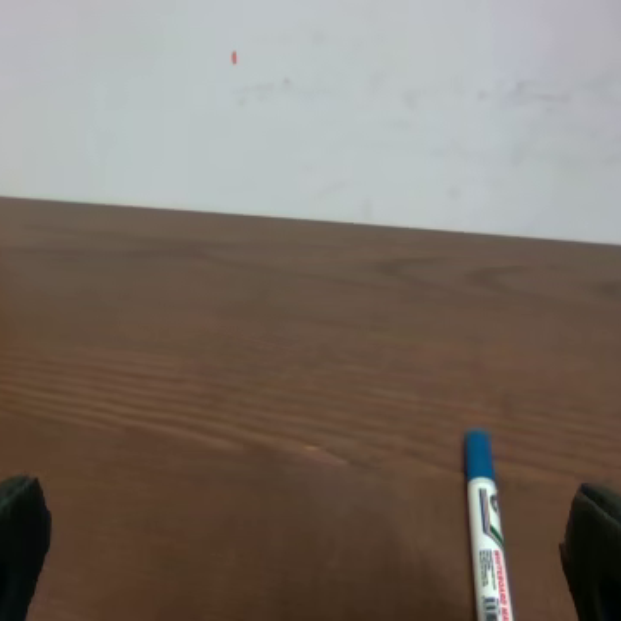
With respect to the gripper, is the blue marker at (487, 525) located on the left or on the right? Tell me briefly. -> Right, no doubt.
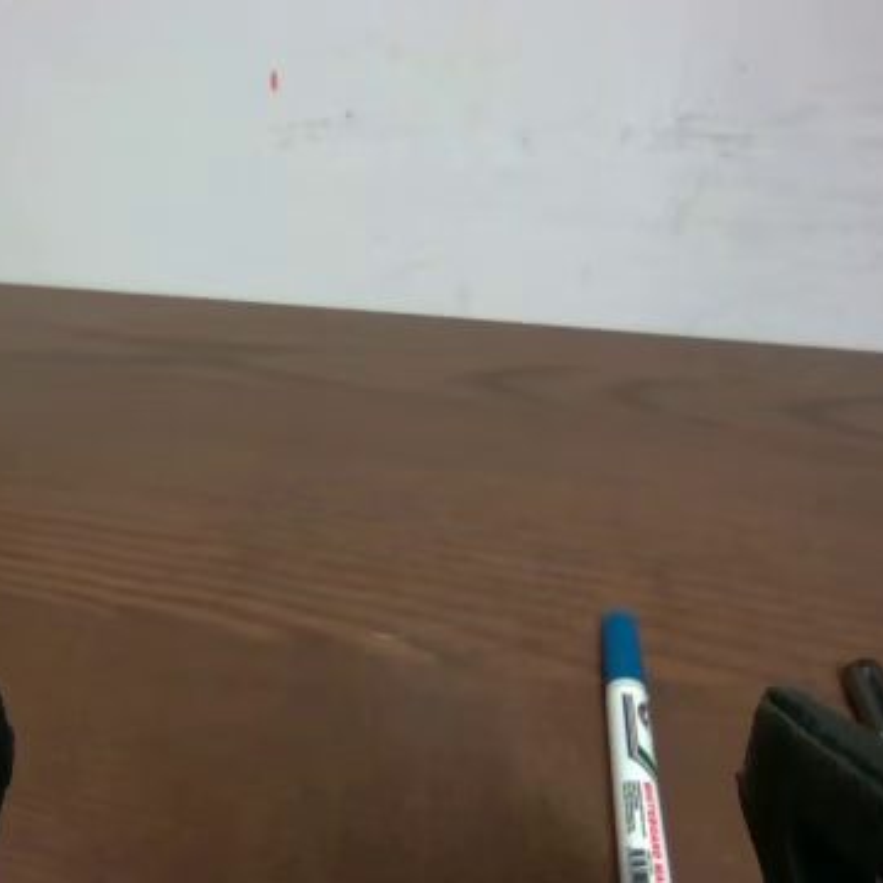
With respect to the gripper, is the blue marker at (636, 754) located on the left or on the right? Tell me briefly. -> Right, no doubt.
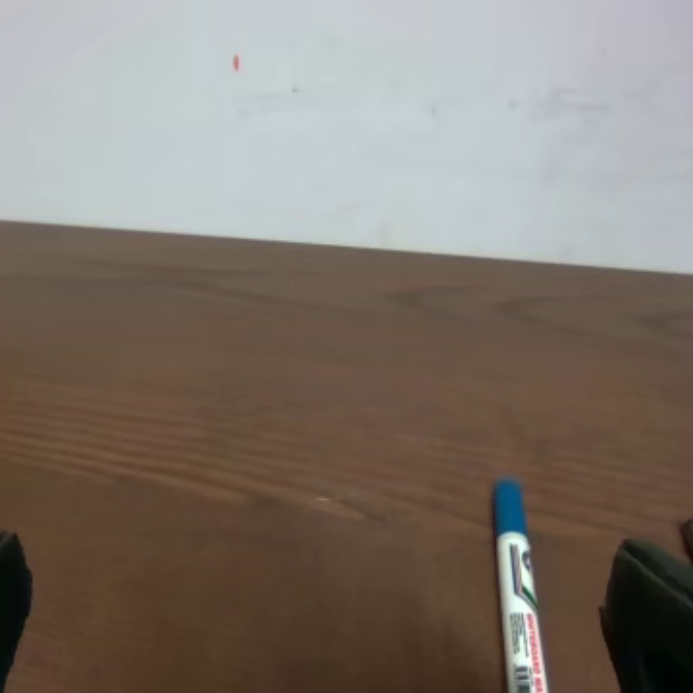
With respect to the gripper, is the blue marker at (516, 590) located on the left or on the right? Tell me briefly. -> Right, no doubt.
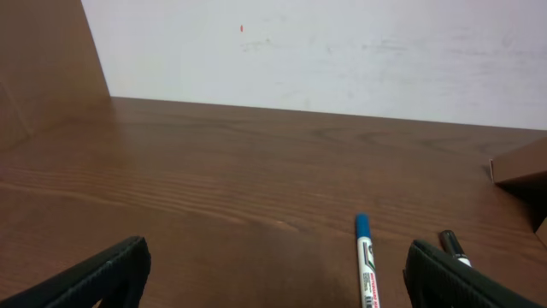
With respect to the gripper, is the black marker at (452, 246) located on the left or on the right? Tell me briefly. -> Right, no doubt.
